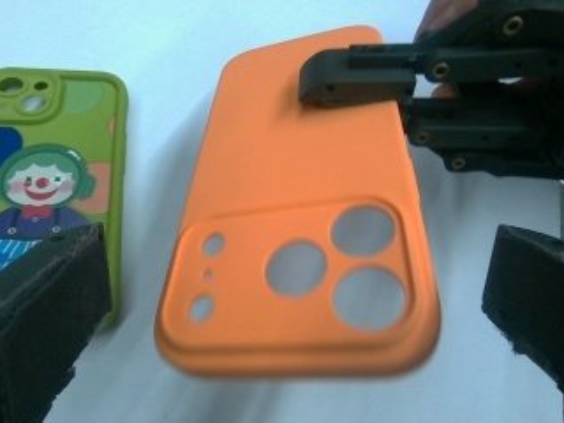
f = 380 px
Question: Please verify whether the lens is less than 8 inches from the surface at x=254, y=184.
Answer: Yes.

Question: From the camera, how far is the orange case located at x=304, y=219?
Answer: 115 millimetres.

